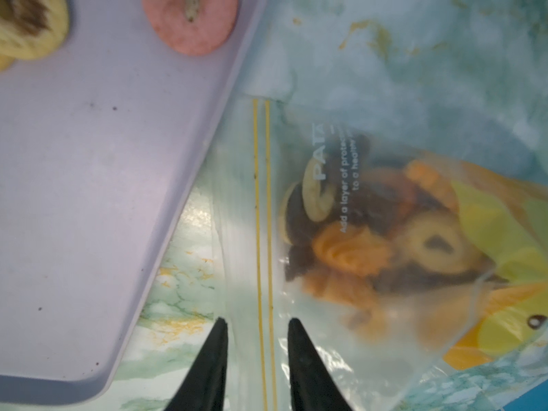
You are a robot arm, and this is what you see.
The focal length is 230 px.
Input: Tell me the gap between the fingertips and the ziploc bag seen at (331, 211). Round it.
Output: Approx. 6 centimetres
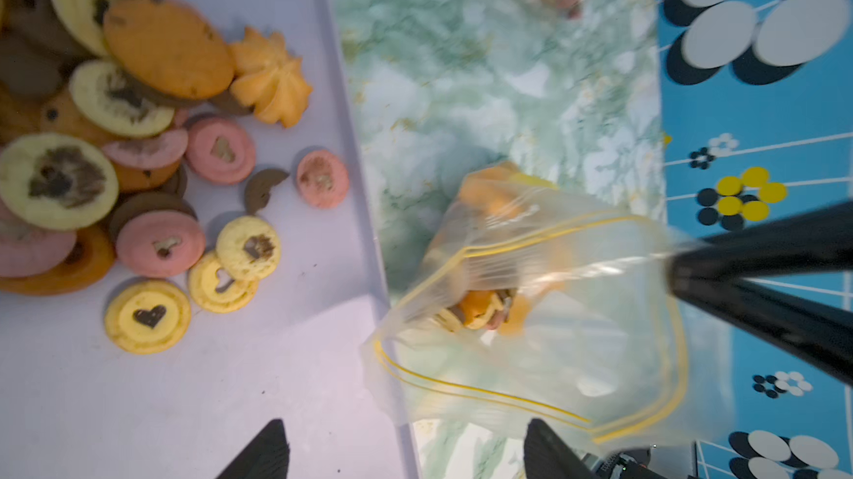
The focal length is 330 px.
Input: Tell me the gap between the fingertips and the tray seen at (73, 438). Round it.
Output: Approx. 14 centimetres
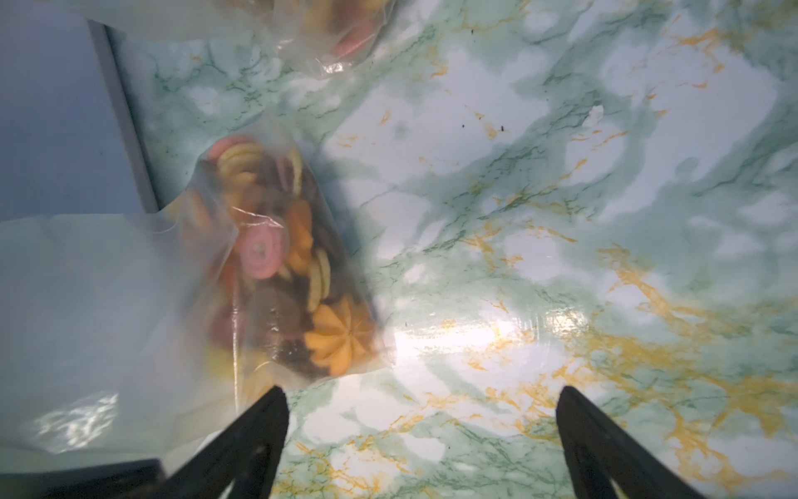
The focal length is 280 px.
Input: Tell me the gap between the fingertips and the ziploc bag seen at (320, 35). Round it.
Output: Approx. 19 centimetres
